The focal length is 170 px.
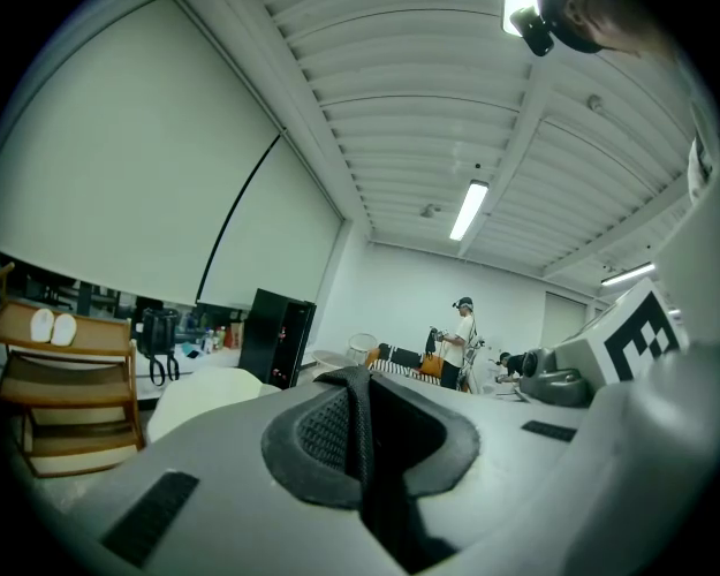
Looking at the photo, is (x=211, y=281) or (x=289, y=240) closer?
(x=211, y=281)

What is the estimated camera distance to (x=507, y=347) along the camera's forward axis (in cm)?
265.6

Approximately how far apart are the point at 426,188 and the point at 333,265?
5.902ft

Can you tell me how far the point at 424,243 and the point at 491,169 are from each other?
205.0cm

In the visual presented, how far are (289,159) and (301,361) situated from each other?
2.085m

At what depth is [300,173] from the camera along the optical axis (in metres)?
1.746

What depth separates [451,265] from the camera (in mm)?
3301

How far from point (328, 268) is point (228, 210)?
1.768 m

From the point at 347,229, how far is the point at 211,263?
2.155 metres

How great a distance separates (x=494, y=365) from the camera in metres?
2.409

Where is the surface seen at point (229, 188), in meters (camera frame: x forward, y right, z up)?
(1.099, -1.047, 0.798)

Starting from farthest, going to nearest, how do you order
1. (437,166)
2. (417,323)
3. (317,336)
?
(417,323)
(317,336)
(437,166)

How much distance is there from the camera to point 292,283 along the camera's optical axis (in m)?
2.133

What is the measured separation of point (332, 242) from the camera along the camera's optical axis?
2.822m

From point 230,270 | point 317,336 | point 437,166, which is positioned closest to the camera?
point 230,270

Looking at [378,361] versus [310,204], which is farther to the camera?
[378,361]

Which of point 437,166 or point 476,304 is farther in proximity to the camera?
point 476,304

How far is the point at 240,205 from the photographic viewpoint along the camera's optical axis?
4.069 ft

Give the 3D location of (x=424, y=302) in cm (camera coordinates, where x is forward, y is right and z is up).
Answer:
(328.0, 126.5, -28.4)

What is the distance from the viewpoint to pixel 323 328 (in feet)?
8.979

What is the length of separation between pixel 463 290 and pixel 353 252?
7.536ft

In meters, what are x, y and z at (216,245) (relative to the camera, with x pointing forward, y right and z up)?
(1.142, -1.145, 0.333)

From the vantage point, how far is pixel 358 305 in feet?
11.680
